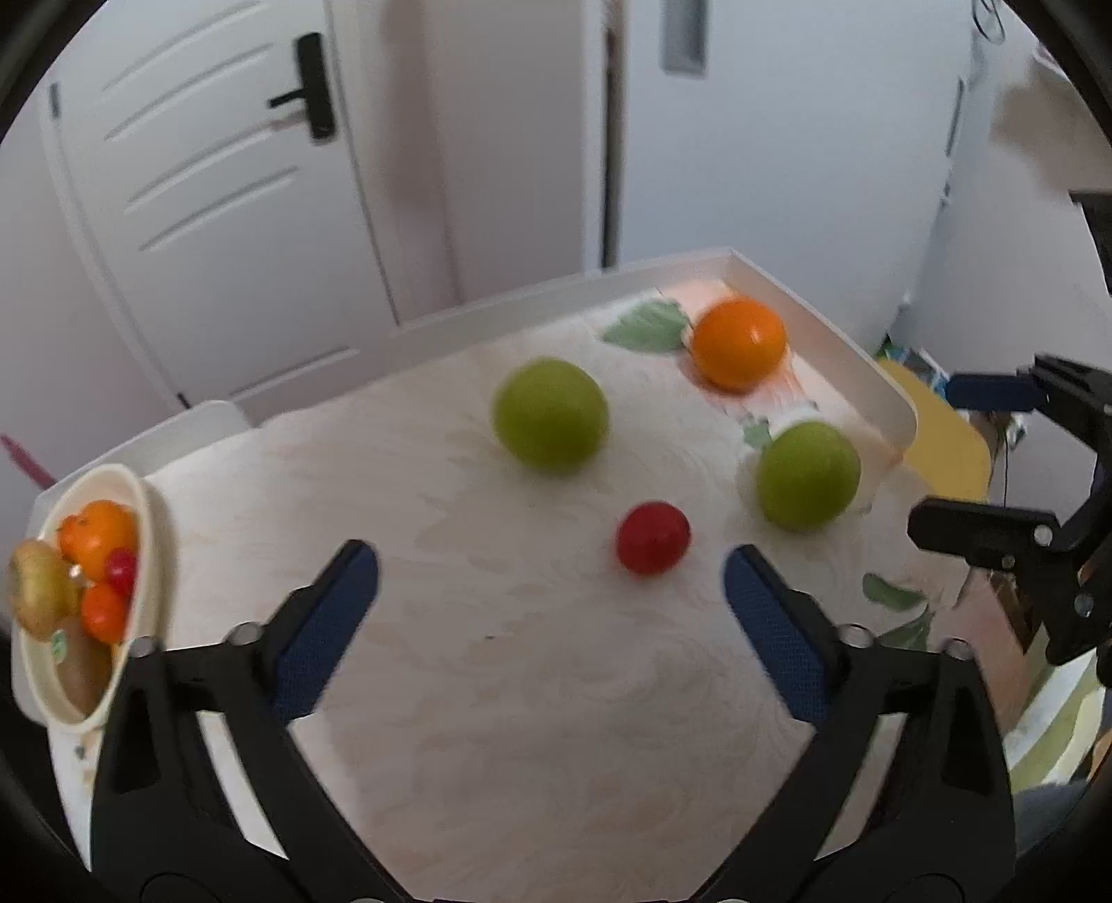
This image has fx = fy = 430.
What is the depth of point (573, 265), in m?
0.372
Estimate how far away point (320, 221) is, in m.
0.839
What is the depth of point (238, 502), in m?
0.199
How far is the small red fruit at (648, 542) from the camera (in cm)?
17.7
